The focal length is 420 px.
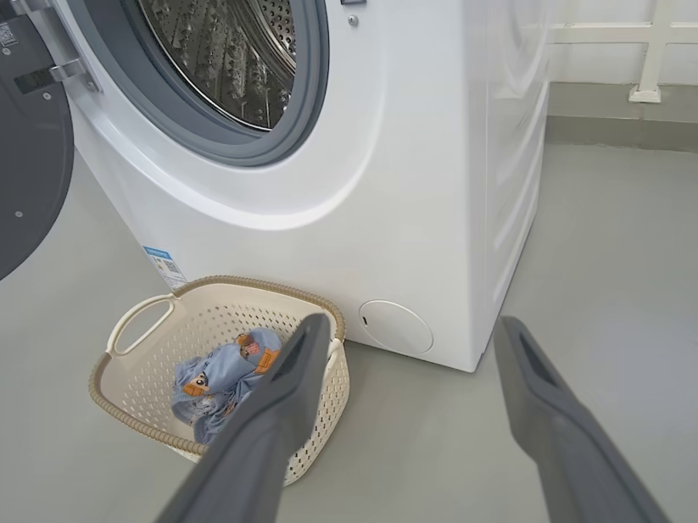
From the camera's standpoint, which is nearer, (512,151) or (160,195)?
(512,151)

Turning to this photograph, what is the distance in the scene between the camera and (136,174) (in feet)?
2.09

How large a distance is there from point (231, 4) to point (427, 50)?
40.1 centimetres

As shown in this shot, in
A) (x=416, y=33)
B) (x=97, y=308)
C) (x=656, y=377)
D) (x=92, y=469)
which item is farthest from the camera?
(x=97, y=308)

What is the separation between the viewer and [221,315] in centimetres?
67.9

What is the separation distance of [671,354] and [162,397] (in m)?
0.72

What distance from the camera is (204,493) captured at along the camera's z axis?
64mm

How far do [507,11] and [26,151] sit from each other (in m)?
0.57

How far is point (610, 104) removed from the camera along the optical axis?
1.01 meters

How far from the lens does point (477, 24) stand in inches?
12.63

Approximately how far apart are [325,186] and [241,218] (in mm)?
156

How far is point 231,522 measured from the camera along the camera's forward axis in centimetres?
6.0

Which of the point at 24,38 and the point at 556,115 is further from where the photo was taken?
the point at 556,115

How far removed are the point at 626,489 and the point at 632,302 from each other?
2.233 feet

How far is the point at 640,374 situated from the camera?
1.673 feet

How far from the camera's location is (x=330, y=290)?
1.899 feet

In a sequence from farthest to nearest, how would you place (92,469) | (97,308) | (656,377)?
(97,308) → (92,469) → (656,377)

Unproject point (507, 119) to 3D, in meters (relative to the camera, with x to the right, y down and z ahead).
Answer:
(0.175, -0.158, 0.456)

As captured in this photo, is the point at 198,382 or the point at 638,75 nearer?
the point at 198,382

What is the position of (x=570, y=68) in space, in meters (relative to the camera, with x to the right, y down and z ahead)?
(0.615, -0.542, 1.133)

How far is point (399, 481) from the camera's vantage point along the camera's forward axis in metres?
0.48

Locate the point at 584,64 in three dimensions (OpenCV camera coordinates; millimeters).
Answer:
(643, -542, 1108)

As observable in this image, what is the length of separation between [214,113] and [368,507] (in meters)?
0.53
